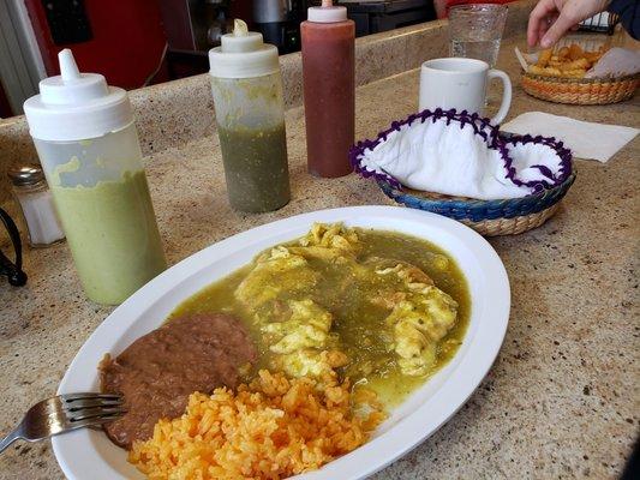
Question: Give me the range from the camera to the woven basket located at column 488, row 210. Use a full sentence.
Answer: The distance from the camera to the woven basket located at column 488, row 210 comes out to 65.9 centimeters.

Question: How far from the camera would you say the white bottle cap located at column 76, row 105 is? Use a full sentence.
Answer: The camera sees the white bottle cap located at column 76, row 105 at a depth of 55.2 centimeters.

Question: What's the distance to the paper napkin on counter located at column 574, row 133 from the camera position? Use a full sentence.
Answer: The estimated depth of the paper napkin on counter located at column 574, row 133 from the camera is 91.3 centimeters.

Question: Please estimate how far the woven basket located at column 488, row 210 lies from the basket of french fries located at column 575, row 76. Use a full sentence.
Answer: Measured point to point, the woven basket located at column 488, row 210 and the basket of french fries located at column 575, row 76 are 48.6 centimeters apart.

